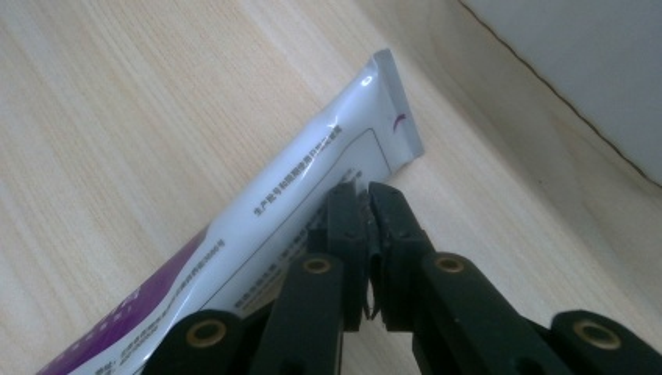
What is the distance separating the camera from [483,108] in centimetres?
13.3

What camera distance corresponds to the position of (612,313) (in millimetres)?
119

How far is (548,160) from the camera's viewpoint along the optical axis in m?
0.130

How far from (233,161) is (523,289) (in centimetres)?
11.5

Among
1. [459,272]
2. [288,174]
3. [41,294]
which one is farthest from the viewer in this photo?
[41,294]

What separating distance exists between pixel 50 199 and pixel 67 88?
44mm

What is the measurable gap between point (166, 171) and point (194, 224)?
0.076ft

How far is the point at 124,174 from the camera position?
12.5 cm

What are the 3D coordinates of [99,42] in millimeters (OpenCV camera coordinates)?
(-93, -58, 136)

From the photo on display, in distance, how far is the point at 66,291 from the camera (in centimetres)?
11.6

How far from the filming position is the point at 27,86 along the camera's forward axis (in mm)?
131

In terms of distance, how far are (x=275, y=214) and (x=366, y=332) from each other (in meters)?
0.057

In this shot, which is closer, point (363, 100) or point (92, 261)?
point (363, 100)

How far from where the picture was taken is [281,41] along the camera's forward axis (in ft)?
0.451

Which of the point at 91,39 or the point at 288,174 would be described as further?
the point at 91,39

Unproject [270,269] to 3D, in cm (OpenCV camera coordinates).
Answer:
(-1.6, 2.2, 8.9)

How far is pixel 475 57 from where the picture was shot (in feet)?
0.452

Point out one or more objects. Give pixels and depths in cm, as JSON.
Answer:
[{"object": "holder wall", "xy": [580, 71], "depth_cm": 11.9}]
